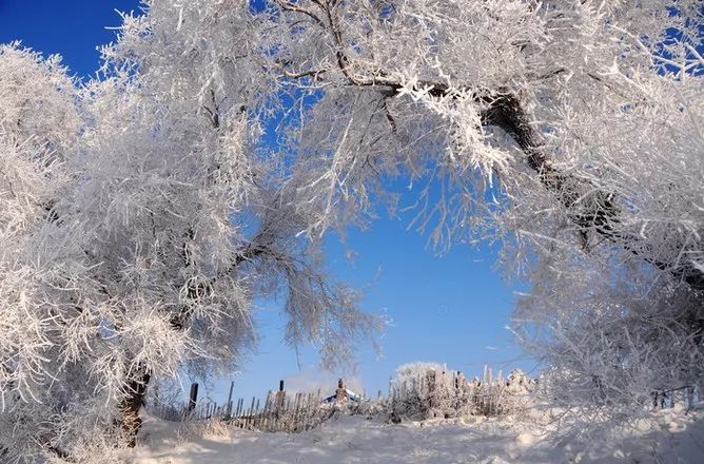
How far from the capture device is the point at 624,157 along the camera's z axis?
6297 millimetres

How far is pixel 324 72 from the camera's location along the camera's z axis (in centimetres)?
1105

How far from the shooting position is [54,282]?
36.7ft

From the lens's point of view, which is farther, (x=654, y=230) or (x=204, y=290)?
(x=204, y=290)

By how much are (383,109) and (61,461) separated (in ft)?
26.2

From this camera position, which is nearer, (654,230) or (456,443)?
(654,230)

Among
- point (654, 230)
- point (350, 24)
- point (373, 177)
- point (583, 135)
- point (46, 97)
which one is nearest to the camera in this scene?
point (654, 230)

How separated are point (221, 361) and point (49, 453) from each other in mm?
3696

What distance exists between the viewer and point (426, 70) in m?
9.57

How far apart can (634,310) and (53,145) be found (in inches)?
595

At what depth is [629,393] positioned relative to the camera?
23.0ft

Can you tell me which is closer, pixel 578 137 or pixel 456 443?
pixel 578 137

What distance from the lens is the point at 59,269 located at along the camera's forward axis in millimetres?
10836

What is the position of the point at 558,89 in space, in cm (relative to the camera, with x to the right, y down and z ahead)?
(308, -213, 1024)

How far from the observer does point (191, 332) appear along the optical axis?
14727 mm

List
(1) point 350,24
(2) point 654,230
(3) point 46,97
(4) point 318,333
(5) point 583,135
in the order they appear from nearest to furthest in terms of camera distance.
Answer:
(2) point 654,230 < (5) point 583,135 < (1) point 350,24 < (4) point 318,333 < (3) point 46,97

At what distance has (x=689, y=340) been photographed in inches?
300

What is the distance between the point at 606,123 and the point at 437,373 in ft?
29.6

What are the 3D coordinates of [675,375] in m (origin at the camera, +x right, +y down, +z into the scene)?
(3.40, 1.51, 7.21)

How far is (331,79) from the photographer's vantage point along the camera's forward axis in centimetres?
1017

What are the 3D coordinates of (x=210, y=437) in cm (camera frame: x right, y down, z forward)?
(-289, 418, 1399)

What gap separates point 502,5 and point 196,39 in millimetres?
4305

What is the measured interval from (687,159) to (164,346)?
327 inches
